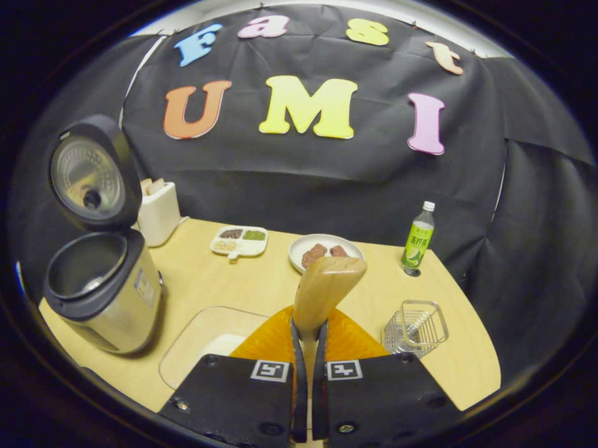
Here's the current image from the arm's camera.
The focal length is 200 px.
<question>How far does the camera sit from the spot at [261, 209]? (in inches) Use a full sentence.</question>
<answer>Along the camera's viewing axis, the spot at [261, 209] is 31.5 in out.</answer>
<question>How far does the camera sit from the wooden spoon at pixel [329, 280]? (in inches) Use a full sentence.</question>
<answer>Along the camera's viewing axis, the wooden spoon at pixel [329, 280] is 3.8 in out.</answer>
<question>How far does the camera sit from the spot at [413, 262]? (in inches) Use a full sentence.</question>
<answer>Along the camera's viewing axis, the spot at [413, 262] is 18.9 in out.</answer>
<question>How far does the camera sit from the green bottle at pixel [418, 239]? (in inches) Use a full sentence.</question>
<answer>Along the camera's viewing axis, the green bottle at pixel [418, 239] is 18.1 in out.</answer>
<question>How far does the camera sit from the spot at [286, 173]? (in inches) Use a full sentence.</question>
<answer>Along the camera's viewing axis, the spot at [286, 173] is 29.2 in out.</answer>
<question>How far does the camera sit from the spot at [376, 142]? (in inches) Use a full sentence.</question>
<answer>Along the camera's viewing axis, the spot at [376, 142] is 26.1 in out.</answer>
